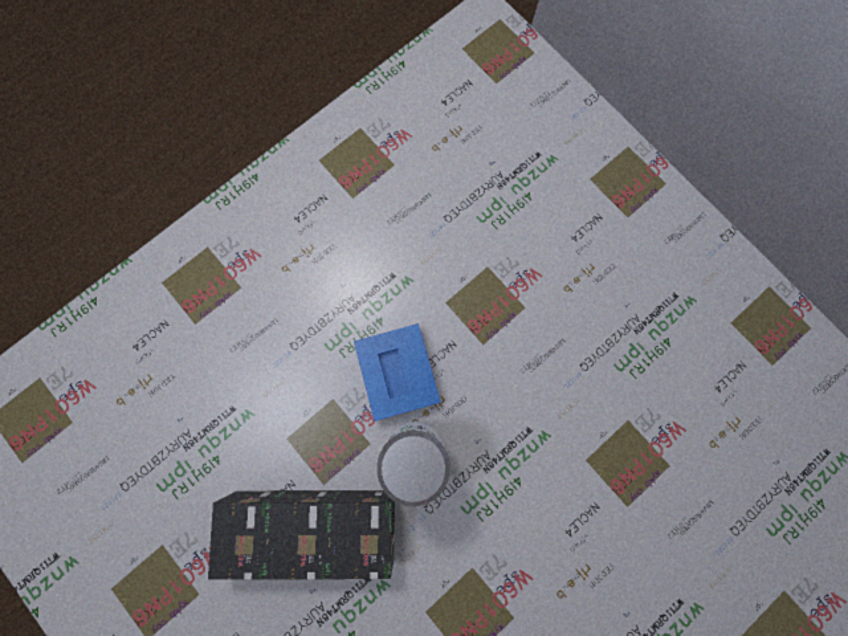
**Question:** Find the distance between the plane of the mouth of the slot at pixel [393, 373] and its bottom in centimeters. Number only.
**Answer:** 0.9

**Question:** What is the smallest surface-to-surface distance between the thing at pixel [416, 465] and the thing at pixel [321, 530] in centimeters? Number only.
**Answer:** 1.7

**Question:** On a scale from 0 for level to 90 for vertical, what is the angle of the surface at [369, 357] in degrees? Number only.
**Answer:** 0

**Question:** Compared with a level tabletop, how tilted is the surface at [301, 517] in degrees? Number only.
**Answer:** 0

